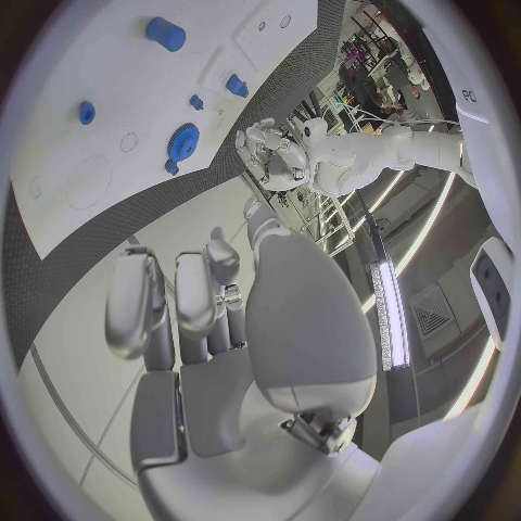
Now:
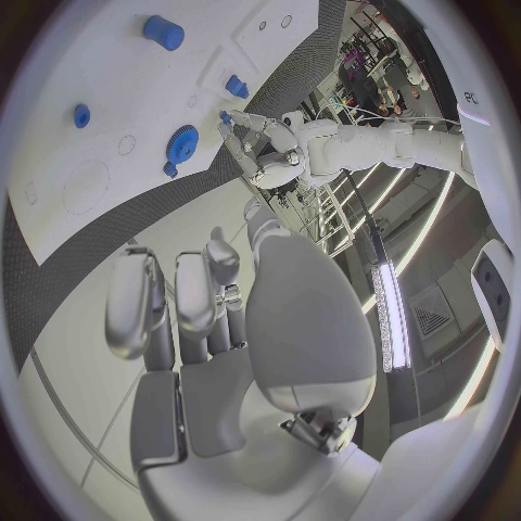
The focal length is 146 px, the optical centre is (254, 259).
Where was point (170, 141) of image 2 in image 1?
[172, 139]
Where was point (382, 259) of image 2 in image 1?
[382, 259]
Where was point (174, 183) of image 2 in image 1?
[175, 181]
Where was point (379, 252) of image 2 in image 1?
[379, 251]
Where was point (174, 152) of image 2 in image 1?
[175, 150]
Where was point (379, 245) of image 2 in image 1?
[379, 245]
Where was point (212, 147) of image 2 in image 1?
[212, 145]
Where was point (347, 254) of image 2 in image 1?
[347, 253]
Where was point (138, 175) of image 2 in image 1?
[140, 172]
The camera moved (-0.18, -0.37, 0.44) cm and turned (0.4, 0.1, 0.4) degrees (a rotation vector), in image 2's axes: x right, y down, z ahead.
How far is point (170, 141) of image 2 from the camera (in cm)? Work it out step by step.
In image 1: (172, 139)
Lens distortion: too large to triangulate
Depth: about 17.3 cm
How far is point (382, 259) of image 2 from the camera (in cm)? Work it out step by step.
In image 1: (382, 259)
Lens distortion: too large to triangulate
Depth: about 48.2 cm
